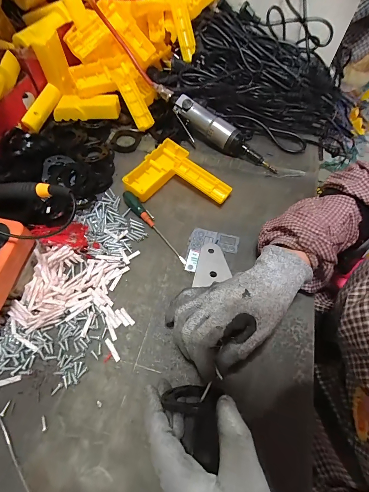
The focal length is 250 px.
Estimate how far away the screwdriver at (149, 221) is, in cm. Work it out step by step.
Opposite edges: (123, 192), (185, 262)
Actual span parallel to the image plane ~ 13.7 cm
Span in the image = sqrt((185 - 123)**2 + (262 - 192)**2) = 94 px
Depth = focal length * actual span / span in the image = 250 * 13.7 / 94 = 36.4 cm
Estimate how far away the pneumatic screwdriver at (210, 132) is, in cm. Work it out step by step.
Opposite edges: (154, 88), (277, 173)
Actual span parallel to the image plane ~ 26.9 cm
Span in the image = sqrt((277 - 154)**2 + (173 - 88)**2) = 150 px
Depth = focal length * actual span / span in the image = 250 * 26.9 / 150 = 44.8 cm
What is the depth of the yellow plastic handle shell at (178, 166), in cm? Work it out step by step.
Opposite edges: (153, 149), (221, 205)
Actual span parallel to the image plane ~ 14.4 cm
Span in the image = sqrt((221 - 153)**2 + (205 - 149)**2) = 88 px
Depth = focal length * actual span / span in the image = 250 * 14.4 / 88 = 40.9 cm
